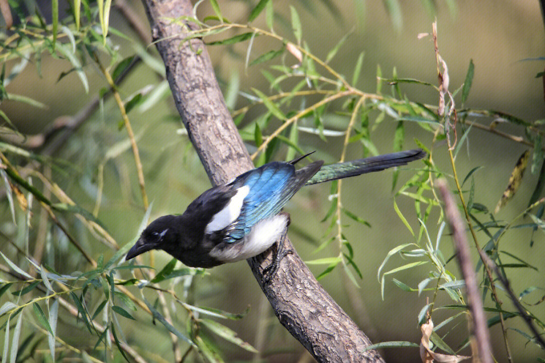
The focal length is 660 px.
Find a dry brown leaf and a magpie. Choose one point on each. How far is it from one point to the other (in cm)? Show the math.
Dry brown leaf: pixel (513, 179), depth ≈ 83.6 cm
Magpie: pixel (247, 212), depth ≈ 90.6 cm
Difference across the image ≈ 34.4 cm
Depth difference = 90.6 − 83.6 = 7.0 cm
Straight-line distance = √(difference across the image² + depth difference²) = √(34.4² + 7.0²) = 35.1 cm
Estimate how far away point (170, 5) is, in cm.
98.4
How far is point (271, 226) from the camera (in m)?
0.901
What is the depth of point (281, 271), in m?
0.831
